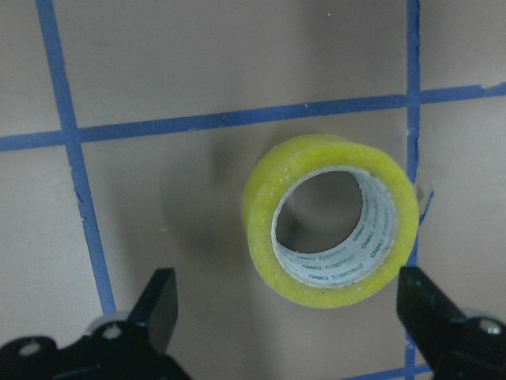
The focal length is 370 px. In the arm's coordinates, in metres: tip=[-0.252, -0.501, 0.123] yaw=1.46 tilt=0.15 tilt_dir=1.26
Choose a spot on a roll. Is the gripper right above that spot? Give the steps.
Roll: at (334, 277)
Where the gripper would land: (265, 229)
Offset right in the picture ≈ 0.048 m
Offset up in the picture ≈ -0.041 m
Picture right, in the arm's axes = (cos(yaw), sin(yaw)) = (cos(1.46), sin(1.46)) = (0.111, 0.994)
Picture up, in the arm's axes = (-sin(yaw), cos(yaw)) = (-0.994, 0.111)
Move = offset right · picture right + offset up · picture up = 0.048 · (0.111, 0.994) + (-0.041) · (-0.994, 0.111) = (0.046, 0.043) m
Goal = tip + move = (-0.252, -0.501) + (0.046, 0.043) = (-0.206, -0.458) m
Distance to move = √(0.046² + 0.043²) = 0.063 m
Lined up (within 0.02 m)? 0.063 ≥ 0.02, so no
